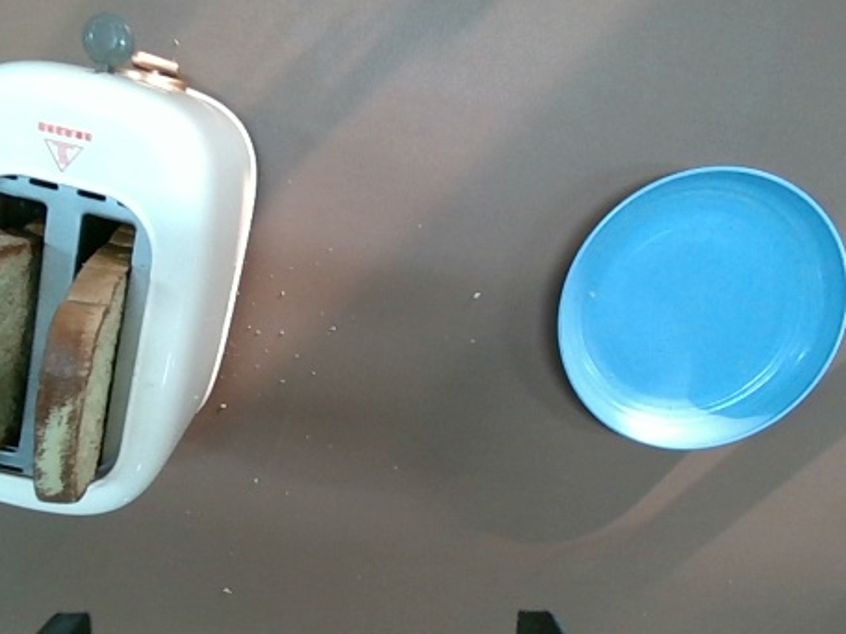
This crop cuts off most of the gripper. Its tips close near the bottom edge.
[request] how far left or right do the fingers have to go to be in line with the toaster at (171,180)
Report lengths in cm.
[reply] left by 7.2 centimetres
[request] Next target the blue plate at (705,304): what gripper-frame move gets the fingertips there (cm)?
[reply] right by 25.9 centimetres, up by 6.7 centimetres, forward by 35.0 centimetres
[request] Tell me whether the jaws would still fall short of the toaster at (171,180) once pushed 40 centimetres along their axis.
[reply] no
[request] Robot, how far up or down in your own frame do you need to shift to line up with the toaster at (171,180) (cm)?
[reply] up by 12.6 centimetres
